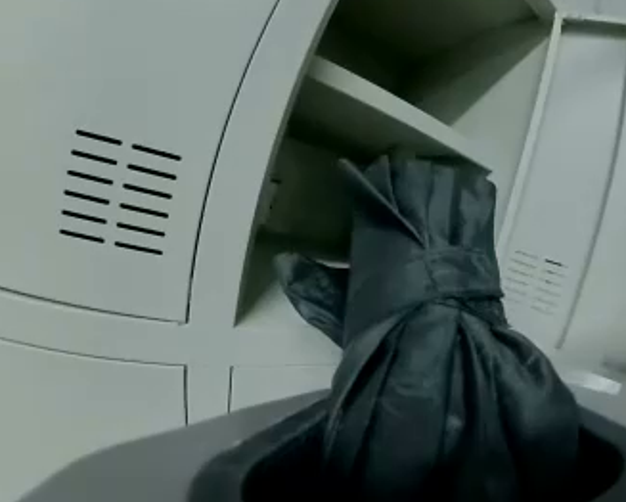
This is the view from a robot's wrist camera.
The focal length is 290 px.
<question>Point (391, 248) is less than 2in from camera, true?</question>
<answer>Nope</answer>
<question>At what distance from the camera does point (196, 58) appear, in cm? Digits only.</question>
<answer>15.3</answer>
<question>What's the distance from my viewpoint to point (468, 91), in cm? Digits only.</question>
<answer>36.1</answer>
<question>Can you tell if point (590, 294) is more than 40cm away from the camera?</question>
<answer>Nope</answer>
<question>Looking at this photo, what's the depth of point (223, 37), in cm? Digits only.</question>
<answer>15.3</answer>
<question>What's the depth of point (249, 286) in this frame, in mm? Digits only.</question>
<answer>279</answer>
